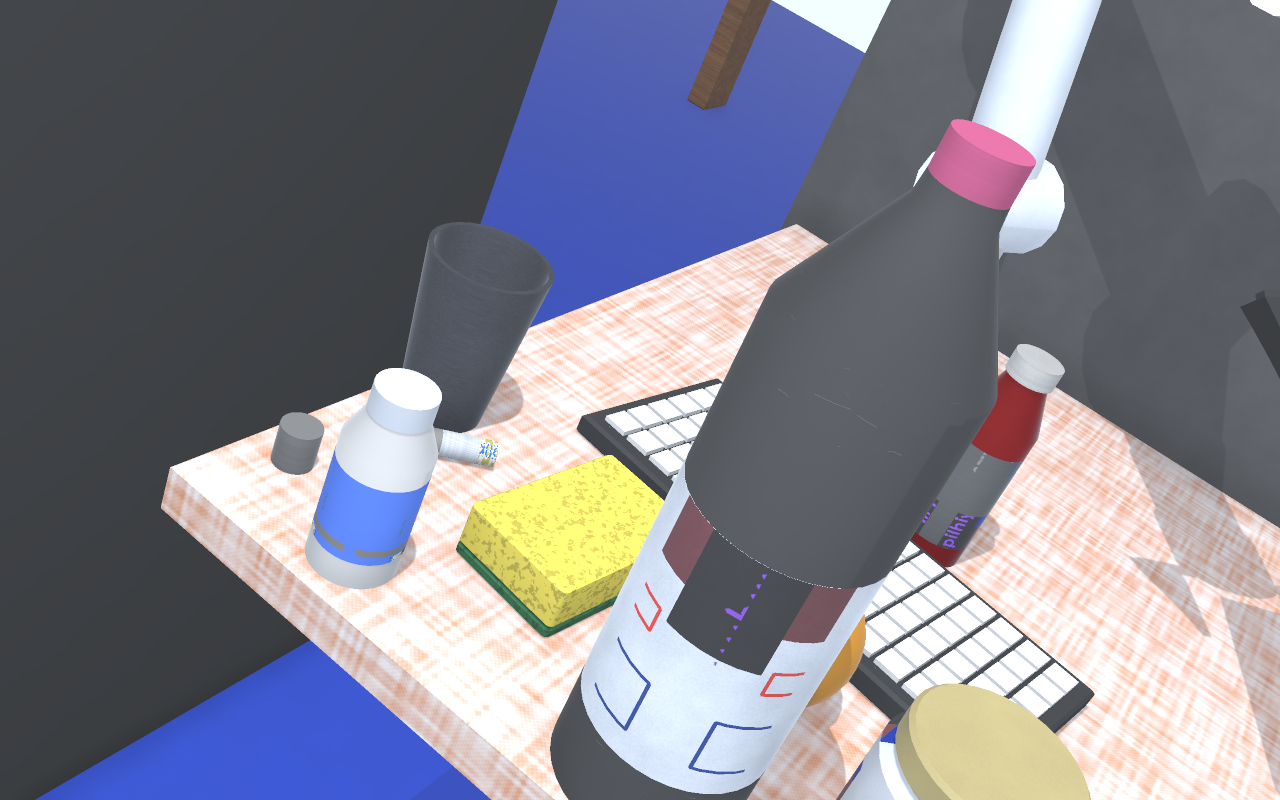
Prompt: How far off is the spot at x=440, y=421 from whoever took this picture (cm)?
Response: 71.7 centimeters

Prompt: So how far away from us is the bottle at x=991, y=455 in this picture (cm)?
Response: 75.3 centimeters

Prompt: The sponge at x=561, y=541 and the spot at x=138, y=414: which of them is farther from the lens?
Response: the spot at x=138, y=414

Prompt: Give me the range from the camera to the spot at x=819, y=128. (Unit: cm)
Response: 417.3 centimeters

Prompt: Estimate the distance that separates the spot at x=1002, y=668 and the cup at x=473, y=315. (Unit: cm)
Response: 34.0 centimeters

